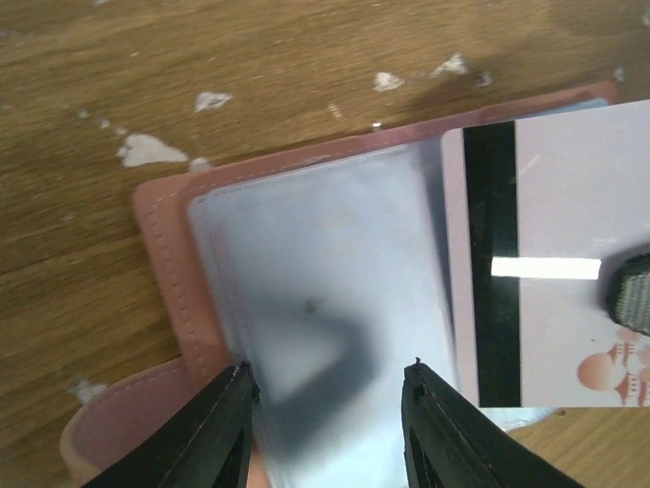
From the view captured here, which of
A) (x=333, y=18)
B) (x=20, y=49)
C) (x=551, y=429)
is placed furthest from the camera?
(x=551, y=429)

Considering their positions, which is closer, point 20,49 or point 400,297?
point 20,49

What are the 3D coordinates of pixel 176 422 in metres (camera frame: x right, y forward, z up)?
(-0.025, 0.067, -0.029)

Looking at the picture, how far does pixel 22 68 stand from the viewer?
8.1 centimetres

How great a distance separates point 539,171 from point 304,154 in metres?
0.06

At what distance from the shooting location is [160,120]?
92mm

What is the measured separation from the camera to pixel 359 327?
109 millimetres

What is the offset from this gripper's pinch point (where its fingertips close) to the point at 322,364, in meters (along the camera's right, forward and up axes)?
(-0.001, 0.011, 0.003)

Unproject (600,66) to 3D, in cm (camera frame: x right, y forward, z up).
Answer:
(10.2, 14.5, 6.7)

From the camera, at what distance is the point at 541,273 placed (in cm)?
10.7

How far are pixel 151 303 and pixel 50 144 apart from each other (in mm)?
40

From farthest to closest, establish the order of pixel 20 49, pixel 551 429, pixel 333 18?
pixel 551 429, pixel 333 18, pixel 20 49

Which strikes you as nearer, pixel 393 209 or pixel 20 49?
pixel 20 49

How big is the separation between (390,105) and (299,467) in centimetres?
10.2

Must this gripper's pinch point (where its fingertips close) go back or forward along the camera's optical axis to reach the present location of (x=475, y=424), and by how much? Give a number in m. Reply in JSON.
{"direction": "back", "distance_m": 0.032}

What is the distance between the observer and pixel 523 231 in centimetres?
10.5

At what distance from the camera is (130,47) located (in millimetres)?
88

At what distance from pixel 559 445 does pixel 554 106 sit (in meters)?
0.13

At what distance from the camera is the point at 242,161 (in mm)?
99

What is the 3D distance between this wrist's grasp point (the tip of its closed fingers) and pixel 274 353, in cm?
1.6

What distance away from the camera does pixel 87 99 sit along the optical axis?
8.6 centimetres

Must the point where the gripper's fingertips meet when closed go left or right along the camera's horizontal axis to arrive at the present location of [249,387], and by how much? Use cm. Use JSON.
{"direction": "left", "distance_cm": 1.9}

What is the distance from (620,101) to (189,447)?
0.18 metres

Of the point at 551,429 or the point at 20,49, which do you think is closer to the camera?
the point at 20,49

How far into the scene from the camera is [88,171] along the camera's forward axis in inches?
3.43

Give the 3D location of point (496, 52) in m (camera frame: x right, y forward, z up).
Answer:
(0.055, 0.126, 0.063)

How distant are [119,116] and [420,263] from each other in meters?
0.09
